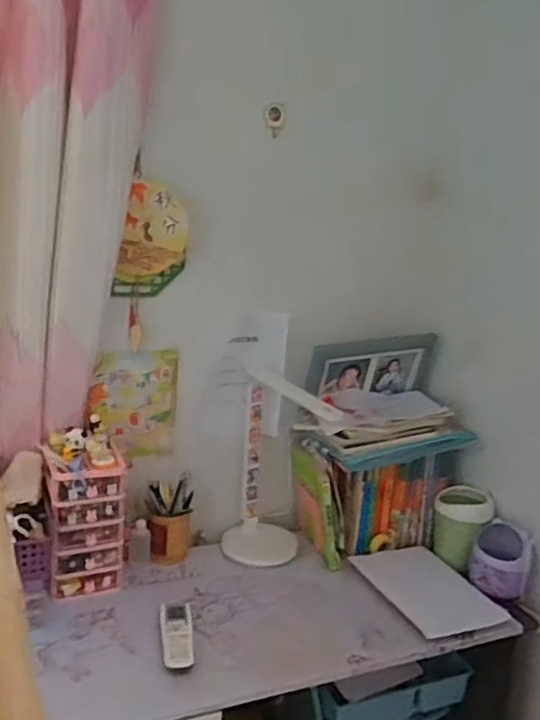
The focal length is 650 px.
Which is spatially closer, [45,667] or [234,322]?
[45,667]

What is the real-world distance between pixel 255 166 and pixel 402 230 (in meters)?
0.451

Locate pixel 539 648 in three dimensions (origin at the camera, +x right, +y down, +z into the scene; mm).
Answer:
(549, 587, 1330)

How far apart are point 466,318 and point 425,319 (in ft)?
0.389

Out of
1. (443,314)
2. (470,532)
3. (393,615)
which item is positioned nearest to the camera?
(393,615)

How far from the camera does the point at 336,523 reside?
1407 millimetres

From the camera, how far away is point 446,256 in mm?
1604

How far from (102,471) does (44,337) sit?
0.275 metres

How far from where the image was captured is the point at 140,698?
105.0cm

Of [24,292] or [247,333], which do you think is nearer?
[24,292]

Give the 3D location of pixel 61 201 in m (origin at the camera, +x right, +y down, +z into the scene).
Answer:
(-0.374, -0.286, 1.181)

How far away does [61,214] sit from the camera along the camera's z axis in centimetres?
118.8

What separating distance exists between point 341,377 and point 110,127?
0.743m

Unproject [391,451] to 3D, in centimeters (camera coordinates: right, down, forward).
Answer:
(27.1, 20.2, 145.3)

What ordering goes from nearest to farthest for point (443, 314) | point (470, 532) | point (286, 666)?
point (286, 666), point (470, 532), point (443, 314)

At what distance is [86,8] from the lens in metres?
1.102

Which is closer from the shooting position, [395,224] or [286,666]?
[286,666]

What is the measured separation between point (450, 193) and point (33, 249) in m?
0.960

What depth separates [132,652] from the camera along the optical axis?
1.117 meters

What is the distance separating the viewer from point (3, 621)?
31.9 cm

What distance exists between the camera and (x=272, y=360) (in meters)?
1.465

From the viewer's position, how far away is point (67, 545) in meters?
1.236

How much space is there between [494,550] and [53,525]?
917mm
